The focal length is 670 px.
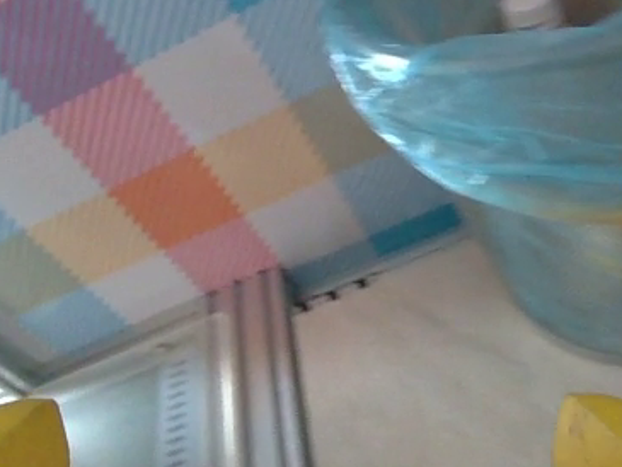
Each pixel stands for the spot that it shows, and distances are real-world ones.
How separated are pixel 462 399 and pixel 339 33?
0.289 metres

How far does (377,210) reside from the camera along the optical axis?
625 millimetres

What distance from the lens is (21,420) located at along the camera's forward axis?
0.270 feet

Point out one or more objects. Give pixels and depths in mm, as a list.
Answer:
- metal corner post (254,399): 569 mm
- bin (612,161): 279 mm

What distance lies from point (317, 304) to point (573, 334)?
9.25 inches

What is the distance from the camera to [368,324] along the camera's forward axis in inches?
22.37

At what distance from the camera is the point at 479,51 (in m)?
0.261

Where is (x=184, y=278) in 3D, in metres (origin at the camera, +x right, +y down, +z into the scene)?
(-0.123, 0.043, 0.655)

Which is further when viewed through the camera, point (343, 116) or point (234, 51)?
point (343, 116)

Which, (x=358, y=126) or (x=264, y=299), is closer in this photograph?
(x=358, y=126)

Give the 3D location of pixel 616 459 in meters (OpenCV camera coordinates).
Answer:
(0.035, 0.026, 0.079)

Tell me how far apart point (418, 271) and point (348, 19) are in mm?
295

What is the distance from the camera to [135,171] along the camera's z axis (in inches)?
21.96

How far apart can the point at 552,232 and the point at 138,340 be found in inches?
17.77

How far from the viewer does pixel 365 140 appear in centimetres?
56.7

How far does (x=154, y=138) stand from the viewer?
538 mm

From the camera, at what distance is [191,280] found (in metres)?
0.658

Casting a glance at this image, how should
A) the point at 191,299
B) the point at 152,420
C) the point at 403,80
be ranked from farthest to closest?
the point at 191,299, the point at 152,420, the point at 403,80
